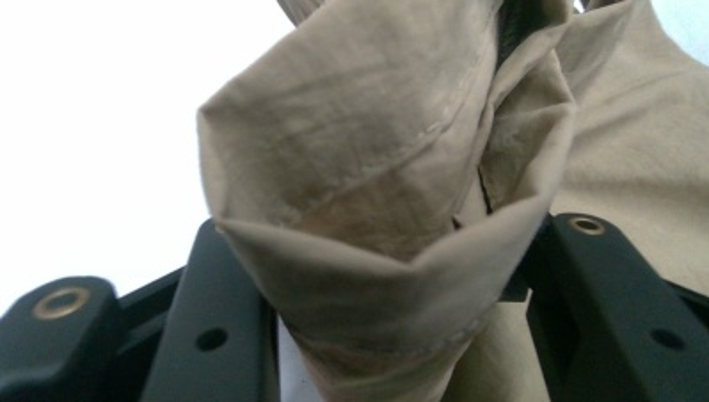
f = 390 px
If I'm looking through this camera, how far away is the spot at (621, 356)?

The depth is 5.2cm.

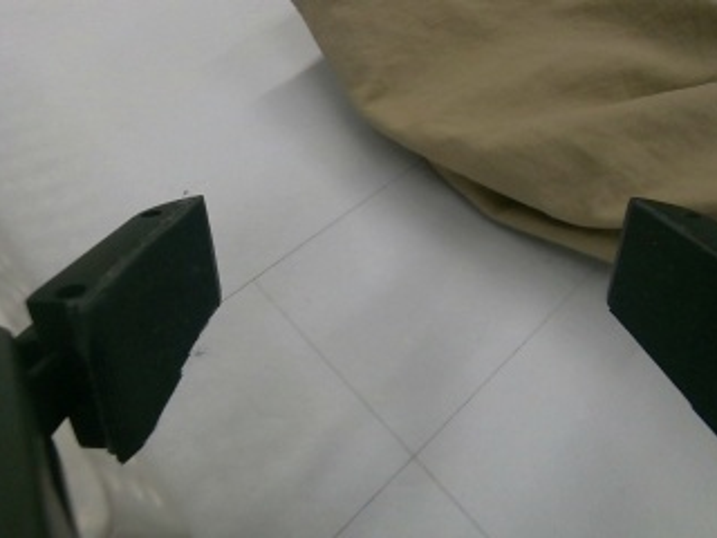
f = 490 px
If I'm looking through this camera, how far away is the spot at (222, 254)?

The depth is 20.6cm.

